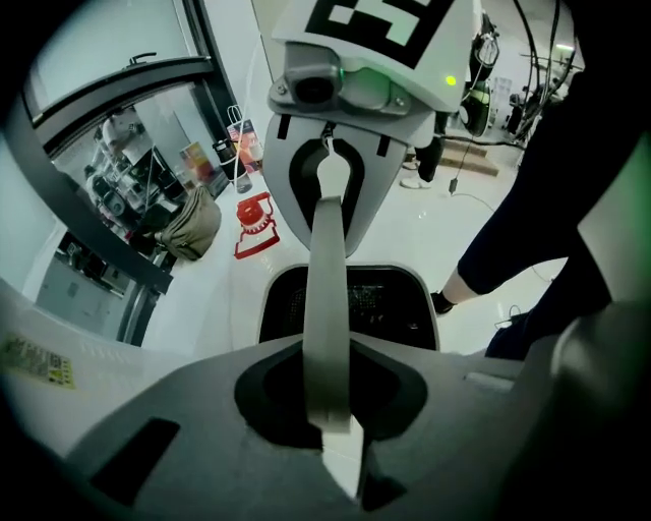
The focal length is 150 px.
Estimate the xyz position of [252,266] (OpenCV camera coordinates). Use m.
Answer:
(-0.226, 0.022, 0.446)

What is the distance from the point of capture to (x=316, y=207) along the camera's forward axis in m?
0.114

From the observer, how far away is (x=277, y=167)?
9.6 centimetres

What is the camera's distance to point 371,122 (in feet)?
0.244

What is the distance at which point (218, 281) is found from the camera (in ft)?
1.333

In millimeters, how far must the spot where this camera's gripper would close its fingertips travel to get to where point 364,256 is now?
733

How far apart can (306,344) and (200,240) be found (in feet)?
1.799

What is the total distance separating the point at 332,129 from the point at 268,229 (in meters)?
0.304

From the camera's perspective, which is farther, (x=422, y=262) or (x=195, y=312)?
(x=422, y=262)

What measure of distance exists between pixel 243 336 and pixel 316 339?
1.792ft

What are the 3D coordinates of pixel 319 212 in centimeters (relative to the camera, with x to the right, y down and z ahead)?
(-0.5, -3.4, 10.9)

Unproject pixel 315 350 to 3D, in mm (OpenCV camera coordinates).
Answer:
(-5, 47, 72)

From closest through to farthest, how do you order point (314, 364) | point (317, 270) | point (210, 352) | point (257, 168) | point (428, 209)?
point (314, 364) < point (317, 270) < point (210, 352) < point (257, 168) < point (428, 209)

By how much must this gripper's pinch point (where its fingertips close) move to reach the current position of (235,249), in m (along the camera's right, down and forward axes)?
(-0.212, -0.074, 0.207)

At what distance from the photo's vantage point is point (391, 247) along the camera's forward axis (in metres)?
0.822

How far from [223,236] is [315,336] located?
0.575 meters

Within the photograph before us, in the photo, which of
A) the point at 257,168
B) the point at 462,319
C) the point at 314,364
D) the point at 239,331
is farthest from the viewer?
the point at 257,168

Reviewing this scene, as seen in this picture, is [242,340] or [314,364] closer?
[314,364]

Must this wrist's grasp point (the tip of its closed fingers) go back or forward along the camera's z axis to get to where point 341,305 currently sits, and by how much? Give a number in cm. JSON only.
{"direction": "back", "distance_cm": 2.4}

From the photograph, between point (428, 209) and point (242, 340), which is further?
point (428, 209)

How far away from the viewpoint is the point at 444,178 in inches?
44.87

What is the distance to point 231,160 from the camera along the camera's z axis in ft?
1.658

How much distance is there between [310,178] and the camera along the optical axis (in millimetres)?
121

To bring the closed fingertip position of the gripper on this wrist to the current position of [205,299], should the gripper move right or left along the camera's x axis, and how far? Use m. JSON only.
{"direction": "left", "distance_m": 0.358}

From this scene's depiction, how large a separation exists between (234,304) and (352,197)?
0.514 m

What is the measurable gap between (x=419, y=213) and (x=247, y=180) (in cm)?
105.4

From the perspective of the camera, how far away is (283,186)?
10.3cm
